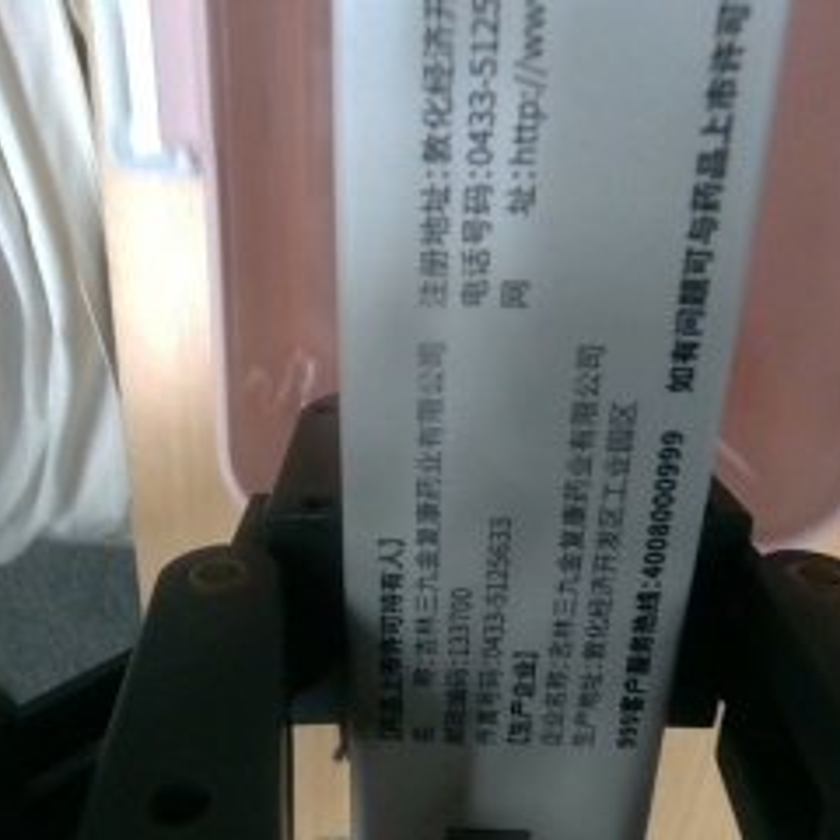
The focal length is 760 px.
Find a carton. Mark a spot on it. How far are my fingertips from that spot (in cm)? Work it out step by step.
Where the fingertips would meet: pixel (457, 463), depth ≈ 11.2 cm
Carton: pixel (530, 404), depth ≈ 6.5 cm
Forward = object depth − fingertip depth = 6.5 − 11.2 = -4.7 cm
Right of the fingertips ≈ 0.2 cm
Down from the fingertips ≈ -0.8 cm
Distance = √(forward² + right² + down²) = √((-4.7)² + 0.2² + (-0.8)²) = 4.8 cm
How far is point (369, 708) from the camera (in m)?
0.078
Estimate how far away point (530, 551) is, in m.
0.070
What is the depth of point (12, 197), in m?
0.283
